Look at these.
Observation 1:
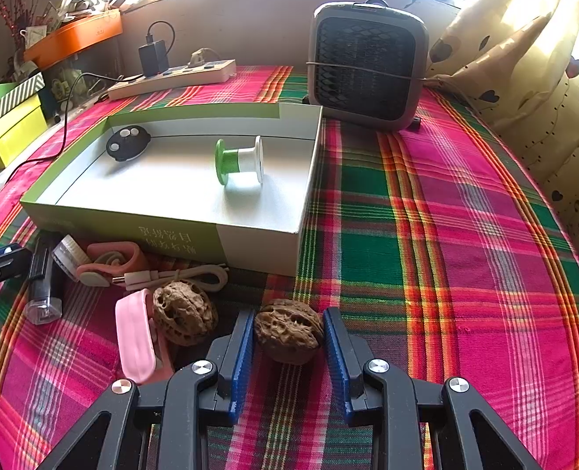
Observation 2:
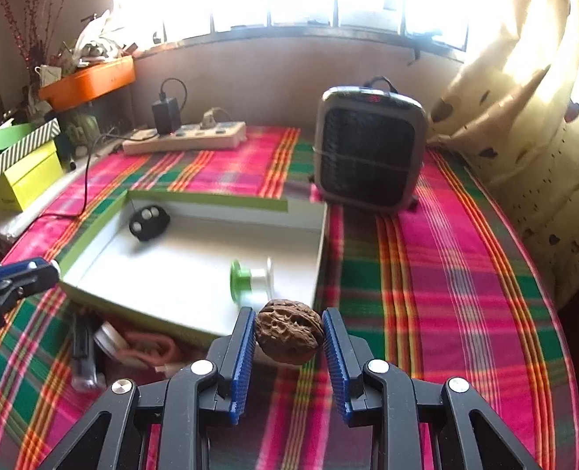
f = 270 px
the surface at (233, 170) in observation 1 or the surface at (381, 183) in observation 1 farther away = the surface at (381, 183) in observation 1
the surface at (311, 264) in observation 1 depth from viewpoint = 5.8 inches
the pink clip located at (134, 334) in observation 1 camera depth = 3.8 inches
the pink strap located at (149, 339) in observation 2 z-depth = 6.5 inches
